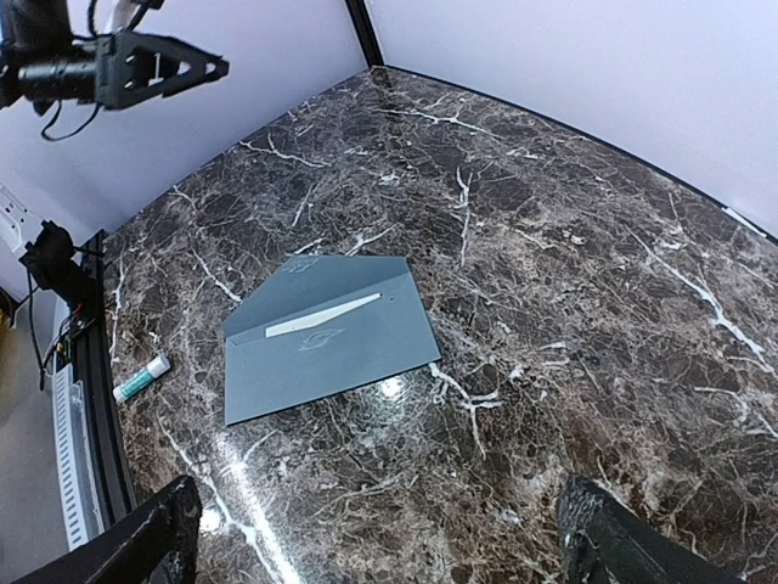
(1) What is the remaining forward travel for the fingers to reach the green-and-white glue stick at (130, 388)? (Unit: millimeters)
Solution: About 273 millimeters.
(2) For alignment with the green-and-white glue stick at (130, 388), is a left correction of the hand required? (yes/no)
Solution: Yes.
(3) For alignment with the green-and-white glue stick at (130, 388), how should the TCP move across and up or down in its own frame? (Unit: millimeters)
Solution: 294 millimeters to the left, then 199 millimeters down.
